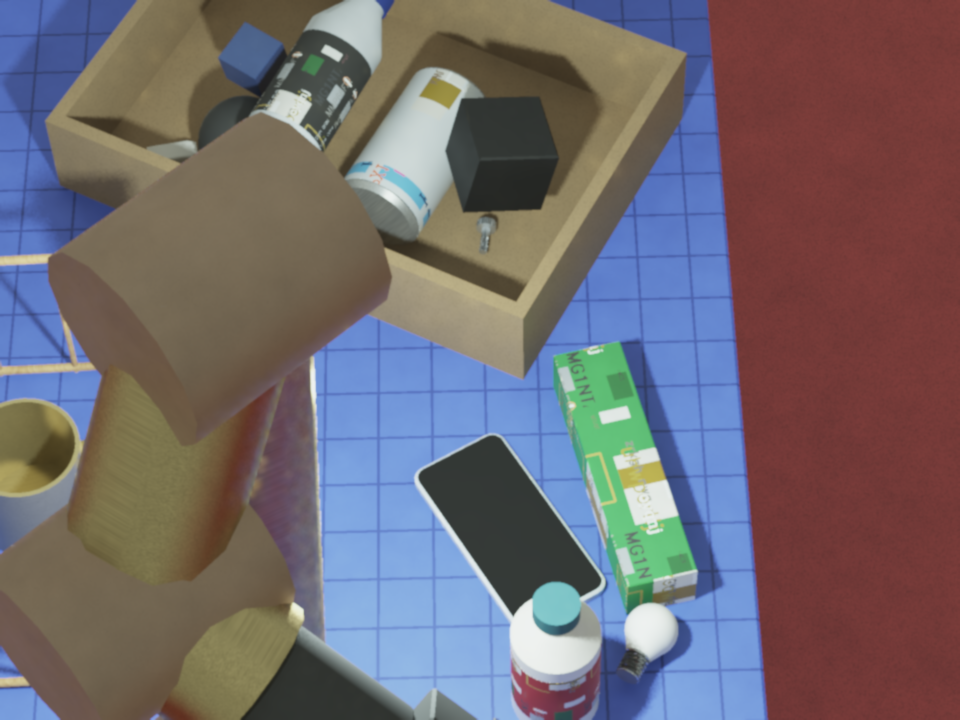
As far as I can tell, the bolt located at <485, 230> is 2.02 meters from the camera.
The scene depth at the can located at <411, 155> is 1.99 meters.
The distance from the bolt located at <485, 230> to the bulb located at <646, 639> is 0.36 meters.
Depth-wise, of pixel <578, 81> and pixel <534, 604>, the nearer is pixel <534, 604>.
